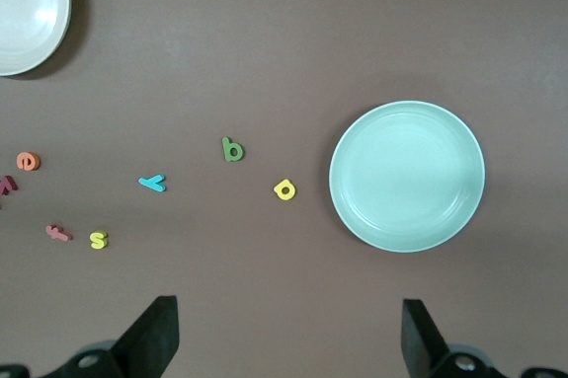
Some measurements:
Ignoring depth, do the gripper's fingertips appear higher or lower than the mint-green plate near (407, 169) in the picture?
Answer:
Lower
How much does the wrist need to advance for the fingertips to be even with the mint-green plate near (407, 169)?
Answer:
34.5 centimetres
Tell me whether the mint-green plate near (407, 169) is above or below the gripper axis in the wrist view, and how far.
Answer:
Up: 1.9 centimetres
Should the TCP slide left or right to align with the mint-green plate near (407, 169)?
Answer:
Right
